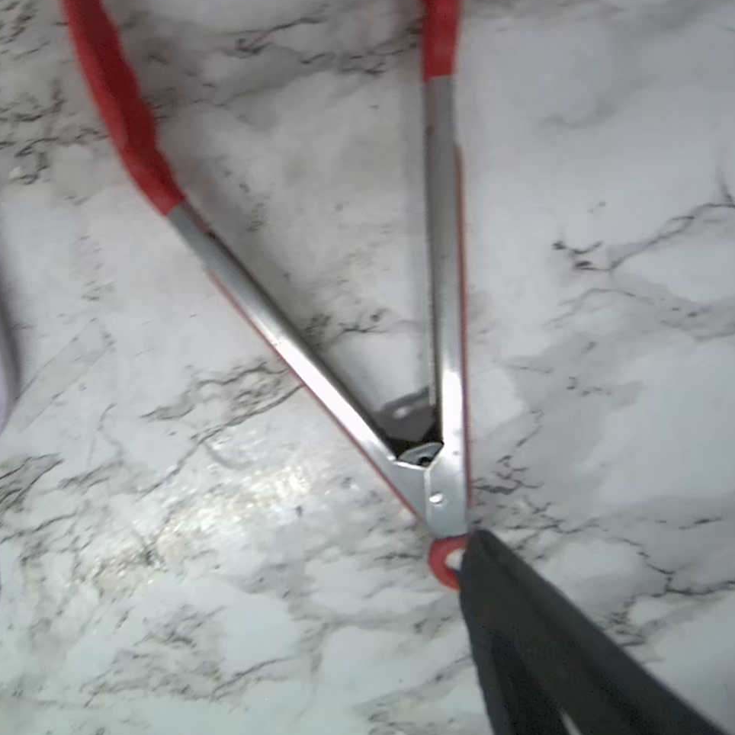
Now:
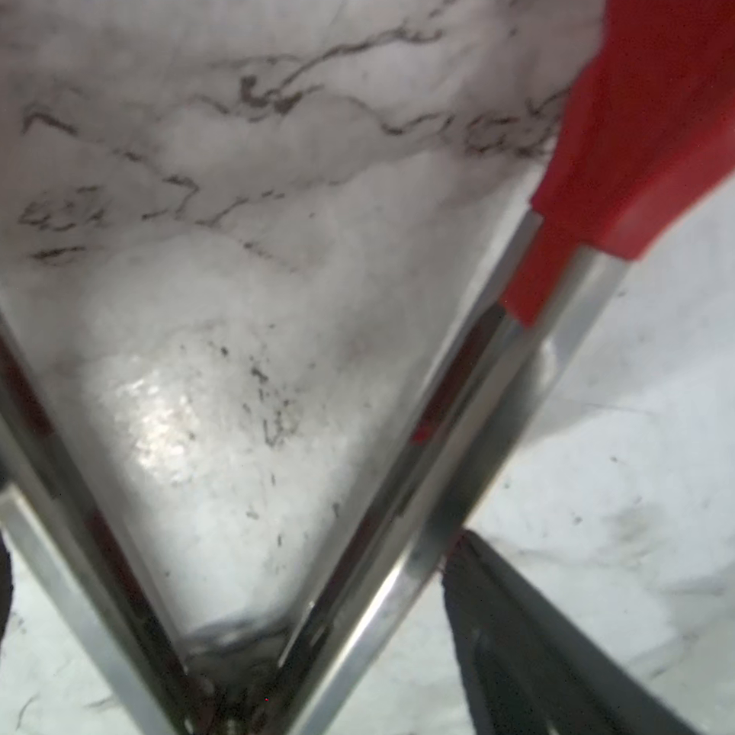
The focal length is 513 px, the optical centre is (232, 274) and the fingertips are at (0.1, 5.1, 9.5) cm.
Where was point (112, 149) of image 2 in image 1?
[182, 70]
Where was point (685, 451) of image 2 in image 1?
[495, 253]
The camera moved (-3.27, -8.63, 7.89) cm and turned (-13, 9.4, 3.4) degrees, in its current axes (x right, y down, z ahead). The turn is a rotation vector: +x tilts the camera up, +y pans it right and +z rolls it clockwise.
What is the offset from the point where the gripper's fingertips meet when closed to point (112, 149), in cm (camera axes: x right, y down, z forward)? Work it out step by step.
Same point in image 1: (182, 70)
Lens distortion: small, but non-square pixels can throw off triangulation
Depth by eye ≈ 7.8 cm
Right of the camera = (x − centre x) × depth / focal length = (112 − 232) × 7.8 / 513 = -1.8 cm
Down from the camera = (y − centre y) × depth / focal length = (149 − 274) × 7.8 / 513 = -1.9 cm
From the fingertips = (right, down, depth) − fingertips = (-1.8, -1.9, 7.8) − (0.1, 5.1, 9.5) = (-1.9, -7.0, -1.7) cm
Between the fingers? no
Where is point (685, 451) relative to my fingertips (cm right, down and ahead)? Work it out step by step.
Same point in image 1: (495, 253)
Lens distortion: small
Without the rotation = (495, 253) rotated by (13, -9.4, -3.4) degrees = (399, 126)
Parallax in y = 126 − 451 = -325 px
Pixels from centre = 126 − 274 = -148 px
Depth = (focal length × move down − pixels from centre × move ahead) / parallax = (513 × (-8.63) − (-148) × 7.89) / (-325) = (-4427.19 − (-1167.72)) / (-325) = -3259.47 / (-325) = 10.0 cm
Right of the camera ≈ 8.9 cm
Down from the camera ≈ 3.2 cm
From the fingertips = (right, down, depth) − fingertips = (8.9, 3.2, 10.0) − (0.1, 5.1, 9.5) = (8.8, -1.9, 0.5) cm
Between the fingers? no
